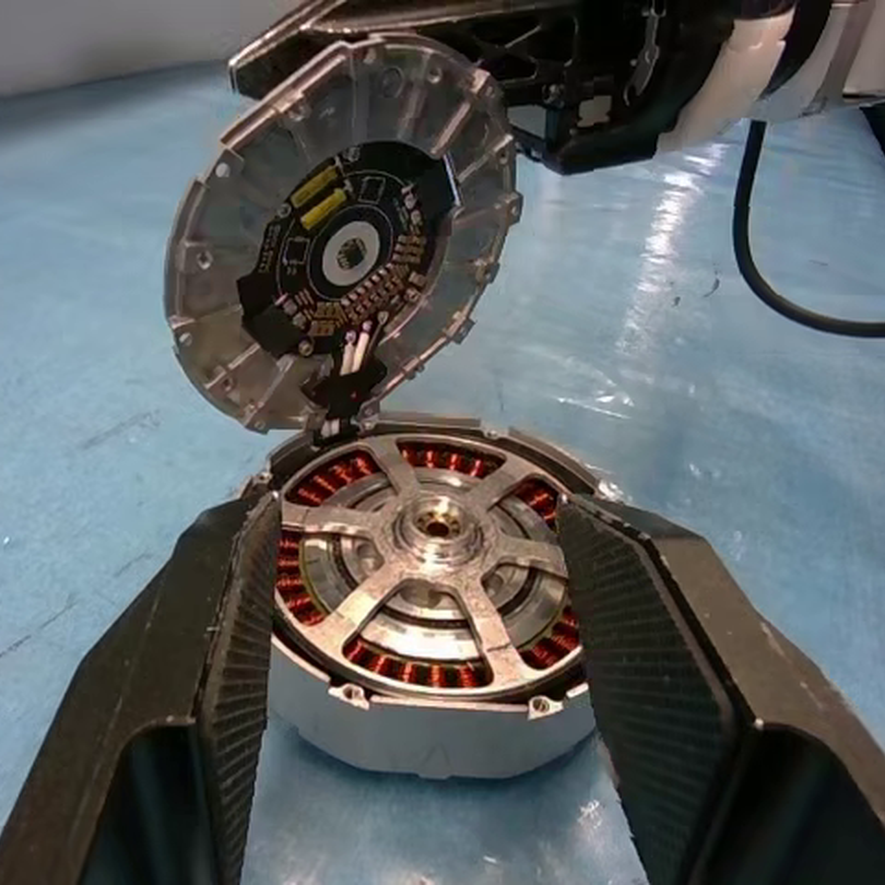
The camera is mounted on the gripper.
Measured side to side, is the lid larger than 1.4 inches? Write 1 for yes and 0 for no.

1

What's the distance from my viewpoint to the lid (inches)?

5.8 inches

